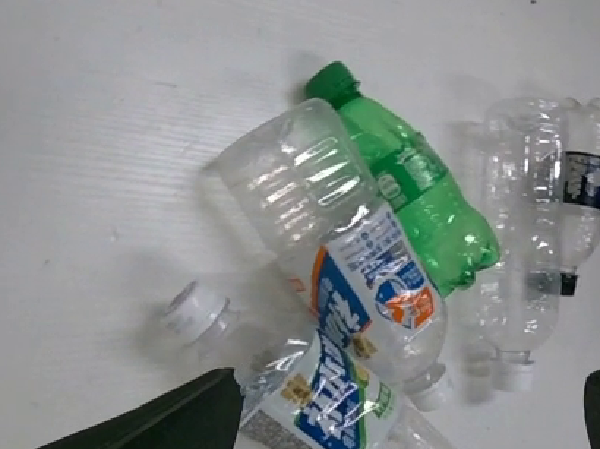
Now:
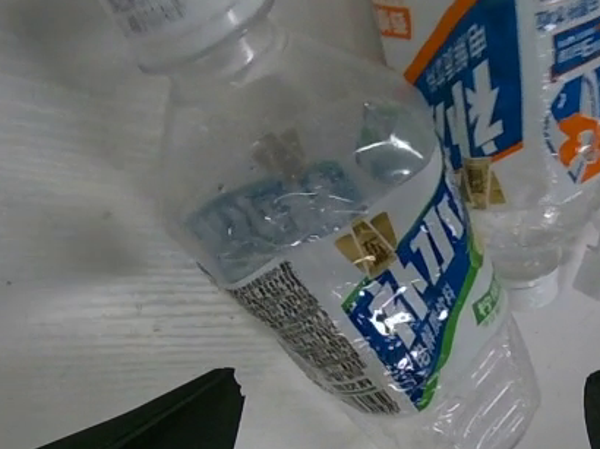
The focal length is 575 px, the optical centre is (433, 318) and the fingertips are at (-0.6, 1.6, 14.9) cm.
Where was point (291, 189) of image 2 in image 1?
[263, 375]
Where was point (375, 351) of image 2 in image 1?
[321, 444]
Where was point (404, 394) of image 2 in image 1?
out of view
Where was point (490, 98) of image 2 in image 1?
[346, 305]
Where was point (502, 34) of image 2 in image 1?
[336, 278]
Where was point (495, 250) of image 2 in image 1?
[385, 377]
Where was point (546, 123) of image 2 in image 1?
[377, 307]
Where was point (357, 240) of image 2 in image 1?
[290, 389]
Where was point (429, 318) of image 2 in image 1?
[345, 420]
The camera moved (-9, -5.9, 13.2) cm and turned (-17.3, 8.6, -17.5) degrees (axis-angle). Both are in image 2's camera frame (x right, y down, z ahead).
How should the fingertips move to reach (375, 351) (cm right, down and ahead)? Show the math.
Match in image 1: (321, 444)
Lens distortion: small
With the camera's turn undone = (321, 444) rotated by (17.3, -8.6, 17.5) degrees = (223, 218)
Shift in x = 223 − 375 = -152 px
Pixels from centre = 223 − 433 = -210 px
Depth = (focal length × move right − pixels from centre × move ahead) ÷ shift = (575 × (-9) − (-210) × 13.2) ÷ (-152) = (-5175 − (-2772)) ÷ (-152) = -2403 ÷ (-152) = 15.8 cm
Right of the camera = (x − centre x) × depth ÷ focal length = (375 − 433) × 15.8 ÷ 575 = -1.6 cm
Down from the camera = (y − centre y) × depth ÷ focal length = (351 − 318) × 15.8 ÷ 575 = 0.9 cm
Offset = (right, down, depth) − fingertips = (-1.6, 0.9, 15.8) − (-0.6, 1.6, 14.9) = (-1.0, -0.7, 0.9) cm
Between the fingers? maybe
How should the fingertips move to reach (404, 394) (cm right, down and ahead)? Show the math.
Match in image 1: out of view, so can't triangulate
Estimated depth ≈ 16.8 cm
Right of the camera = (x − centre x) × depth ÷ focal length = (404 − 433) × 16.8 ÷ 575 = -0.8 cm
Down from the camera = (y − centre y) × depth ÷ focal length = (394 − 318) × 16.8 ÷ 575 = 2.2 cm
Offset = (right, down, depth) − fingertips = (-0.8, 2.2, 16.8) − (-0.6, 1.6, 14.9) = (-0.2, 0.6, 1.9) cm
Between the fingers? no
